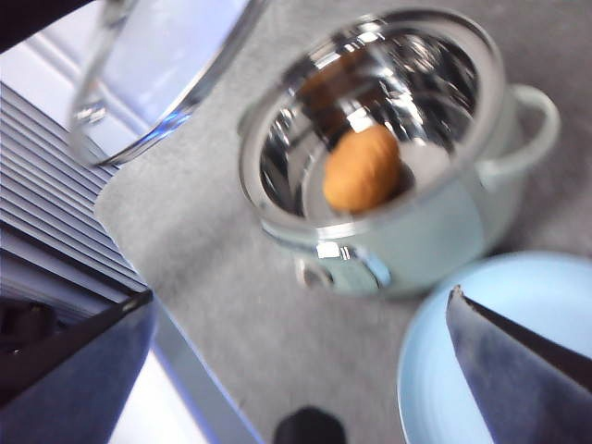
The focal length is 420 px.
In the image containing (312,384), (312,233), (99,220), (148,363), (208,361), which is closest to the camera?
(312,233)

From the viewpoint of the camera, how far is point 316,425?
12.9 cm

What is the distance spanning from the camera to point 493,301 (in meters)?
0.348

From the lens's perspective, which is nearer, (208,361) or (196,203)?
(208,361)

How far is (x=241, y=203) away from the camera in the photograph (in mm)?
581

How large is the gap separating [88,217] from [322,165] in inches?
50.22

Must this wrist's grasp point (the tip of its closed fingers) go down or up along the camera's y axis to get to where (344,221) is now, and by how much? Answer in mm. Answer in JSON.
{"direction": "up", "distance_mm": 25}

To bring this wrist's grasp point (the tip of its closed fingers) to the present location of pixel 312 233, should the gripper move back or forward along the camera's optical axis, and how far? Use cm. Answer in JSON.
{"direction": "forward", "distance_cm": 18.1}

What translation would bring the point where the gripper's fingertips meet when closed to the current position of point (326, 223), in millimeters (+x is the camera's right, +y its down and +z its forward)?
(17, -24, 178)

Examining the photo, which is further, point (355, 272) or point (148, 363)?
point (148, 363)

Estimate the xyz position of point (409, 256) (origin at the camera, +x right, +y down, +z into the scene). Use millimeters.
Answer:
(81, 28, 319)

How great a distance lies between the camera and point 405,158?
45.5 cm

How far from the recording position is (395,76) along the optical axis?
1.359 feet

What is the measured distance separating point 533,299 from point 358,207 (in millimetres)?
158

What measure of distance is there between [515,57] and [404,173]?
8.14 inches

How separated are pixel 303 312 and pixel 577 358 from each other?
0.361 meters

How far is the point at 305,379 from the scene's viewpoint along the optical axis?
0.401 metres

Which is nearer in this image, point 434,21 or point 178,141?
point 434,21

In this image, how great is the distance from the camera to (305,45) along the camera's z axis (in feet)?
2.319

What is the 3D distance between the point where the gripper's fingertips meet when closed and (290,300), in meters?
0.329

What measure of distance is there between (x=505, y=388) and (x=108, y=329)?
97 mm

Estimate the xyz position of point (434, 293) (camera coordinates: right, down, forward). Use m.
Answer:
(0.119, 0.066, 0.380)

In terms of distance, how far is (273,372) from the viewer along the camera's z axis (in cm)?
42.2

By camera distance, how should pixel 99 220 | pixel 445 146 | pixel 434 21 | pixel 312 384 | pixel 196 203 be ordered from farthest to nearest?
pixel 99 220 → pixel 196 203 → pixel 445 146 → pixel 312 384 → pixel 434 21

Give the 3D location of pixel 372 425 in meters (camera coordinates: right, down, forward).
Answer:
(0.058, 0.171, 0.351)

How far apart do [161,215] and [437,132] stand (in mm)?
439

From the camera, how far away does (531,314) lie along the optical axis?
0.332m
